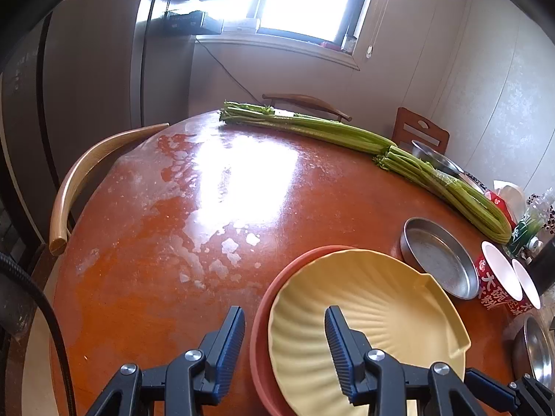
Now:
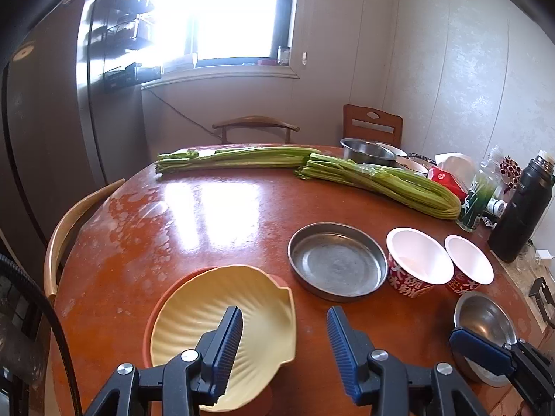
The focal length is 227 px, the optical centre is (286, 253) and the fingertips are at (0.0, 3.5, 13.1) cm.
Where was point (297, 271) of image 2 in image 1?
[418, 261]
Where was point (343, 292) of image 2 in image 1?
[449, 291]
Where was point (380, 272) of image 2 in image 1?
[468, 280]
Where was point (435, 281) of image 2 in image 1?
[515, 297]
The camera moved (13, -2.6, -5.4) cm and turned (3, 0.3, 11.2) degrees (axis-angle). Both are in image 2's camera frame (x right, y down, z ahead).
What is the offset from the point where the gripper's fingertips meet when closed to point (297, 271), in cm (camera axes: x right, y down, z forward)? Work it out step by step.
Match in image 1: (418, 261)
Lens distortion: too large to triangulate
Depth ≈ 27.0 cm
Right of the camera = (x - centre x) · depth / focal length = (297 - 286) · 27.0 / 227 = 1.3 cm
Down from the camera = (y - centre y) · depth / focal length = (271 - 253) · 27.0 / 227 = 2.1 cm
From the fingertips = (right, down, depth) - fingertips = (1.3, 2.1, 27.0) - (0.0, 3.5, 13.1) = (1.3, -1.4, 13.9) cm
Would closing now pinch that exact spot? no
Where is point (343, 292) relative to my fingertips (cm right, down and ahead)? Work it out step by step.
Match in image 1: (449, 291)
Lens distortion: too large to triangulate
Depth ≈ 27.8 cm
Right of the camera ≈ 7.1 cm
Down from the camera ≈ 5.0 cm
From the fingertips = (right, down, depth) - fingertips = (7.1, 5.0, 27.8) - (0.0, 3.5, 13.1) = (7.1, 1.5, 14.7) cm
Would closing now pinch that exact spot? no
